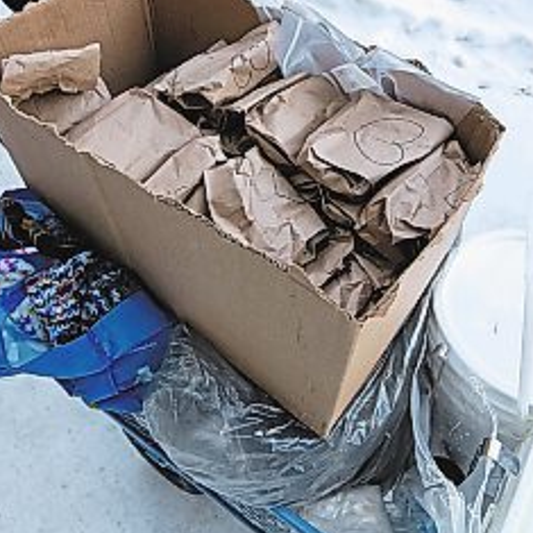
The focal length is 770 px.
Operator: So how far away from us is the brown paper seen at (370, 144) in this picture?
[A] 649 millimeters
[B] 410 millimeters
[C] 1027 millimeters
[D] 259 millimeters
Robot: [C] 1027 millimeters
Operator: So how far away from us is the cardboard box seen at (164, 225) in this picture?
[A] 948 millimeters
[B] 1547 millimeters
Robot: [A] 948 millimeters
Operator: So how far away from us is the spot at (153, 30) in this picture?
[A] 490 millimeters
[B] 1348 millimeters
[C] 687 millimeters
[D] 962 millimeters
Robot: [B] 1348 millimeters
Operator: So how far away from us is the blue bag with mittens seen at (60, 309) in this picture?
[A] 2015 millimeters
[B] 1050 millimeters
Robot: [B] 1050 millimeters
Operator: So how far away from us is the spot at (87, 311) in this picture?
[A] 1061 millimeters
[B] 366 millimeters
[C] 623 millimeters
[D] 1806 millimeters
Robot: [A] 1061 millimeters
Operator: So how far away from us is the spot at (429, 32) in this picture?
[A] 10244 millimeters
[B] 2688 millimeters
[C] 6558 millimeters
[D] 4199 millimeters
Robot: [B] 2688 millimeters
